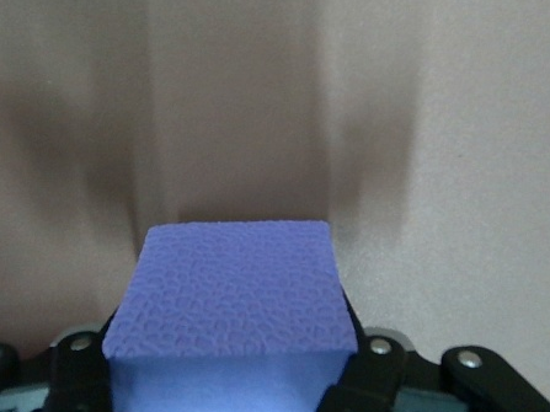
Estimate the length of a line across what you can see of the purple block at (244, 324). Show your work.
True span ≈ 5.6 cm
Endpoints: (111, 324), (351, 324)
Apparent span = 351 − 111 = 240 px
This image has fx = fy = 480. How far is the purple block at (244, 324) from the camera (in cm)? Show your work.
Depth = focal length × true span / apparent span = 480 × 5.6 / 240 = 11.2 cm
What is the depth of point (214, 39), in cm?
14.7
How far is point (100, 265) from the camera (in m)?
0.170
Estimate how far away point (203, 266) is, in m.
0.130
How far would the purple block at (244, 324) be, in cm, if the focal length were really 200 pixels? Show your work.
Depth = focal length × true span / apparent span = 200 × 5.6 / 240 = 4.7 cm
